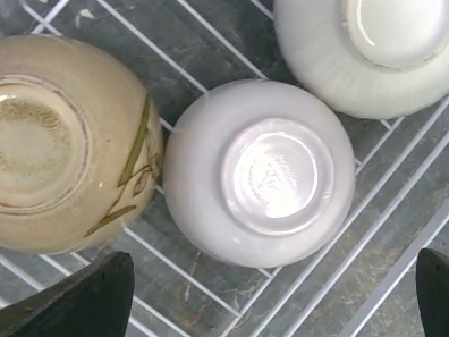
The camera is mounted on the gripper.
distance between the tan bowl at 42,142 and the small white bowl at 259,154: 97mm
object width the small white bowl at 259,154: 100mm
